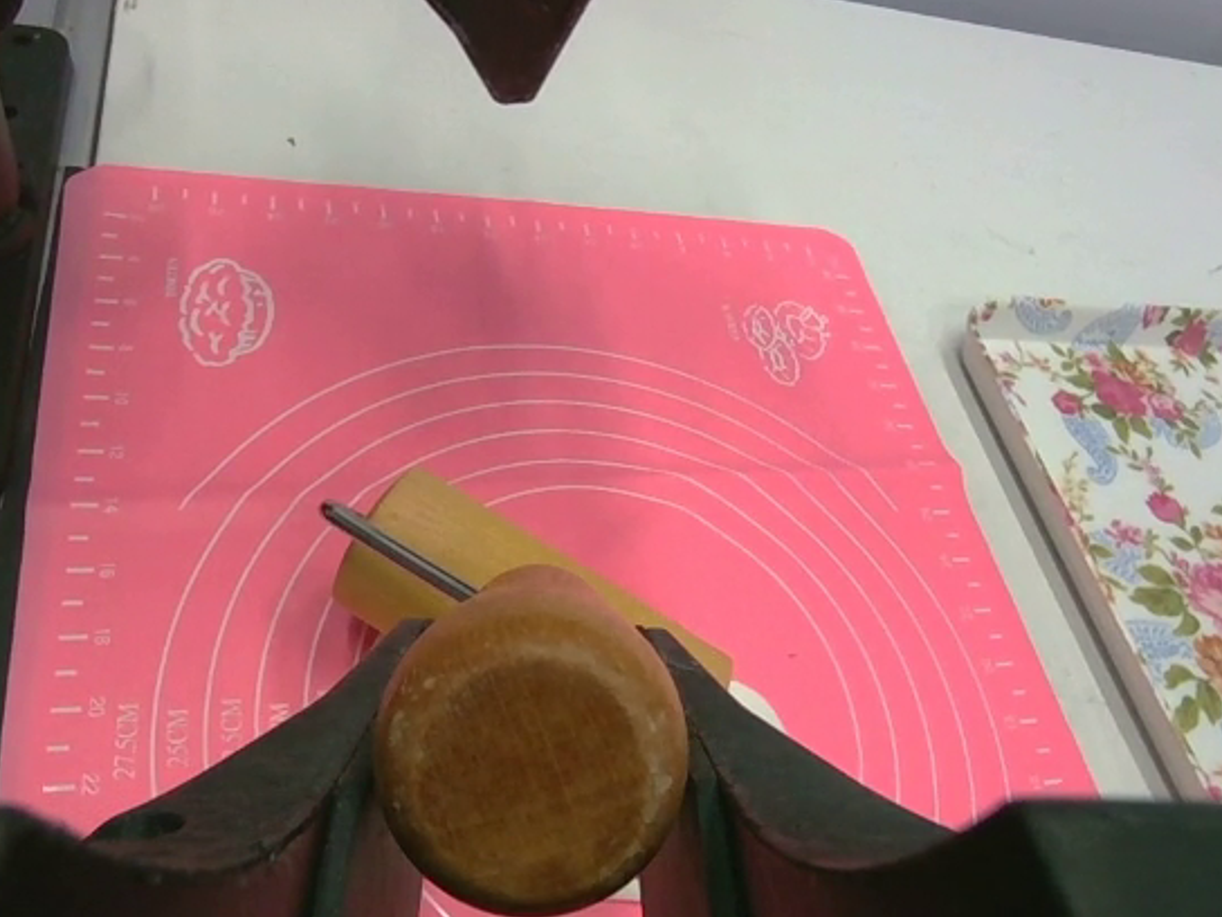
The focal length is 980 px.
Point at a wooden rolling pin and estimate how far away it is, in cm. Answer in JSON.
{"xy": [529, 727], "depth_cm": 8.2}
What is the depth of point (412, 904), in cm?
12.5
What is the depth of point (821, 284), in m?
0.395
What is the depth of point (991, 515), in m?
0.348
